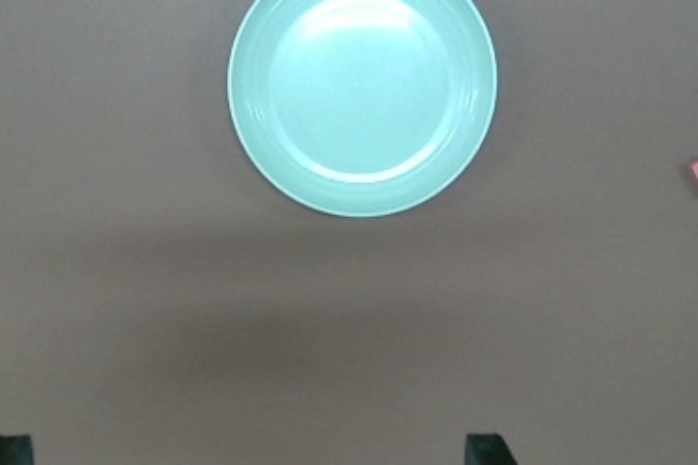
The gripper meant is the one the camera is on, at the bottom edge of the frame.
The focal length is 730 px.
Question: in gripper frame, up/down to the green plate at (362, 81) (metres)?
Answer: Looking through the wrist camera, the vertical separation between the gripper's forward line and the green plate is 0.10 m up.

Question: Report the depth value at the green plate. Give it in metres.
Answer: Measured from the camera, the green plate is 0.56 m away.

Question: What's the lateral misalignment of the green plate relative to the jaws (metres)?
Answer: The left/right displacement of the green plate relative to the tool tip is 0.06 m right.

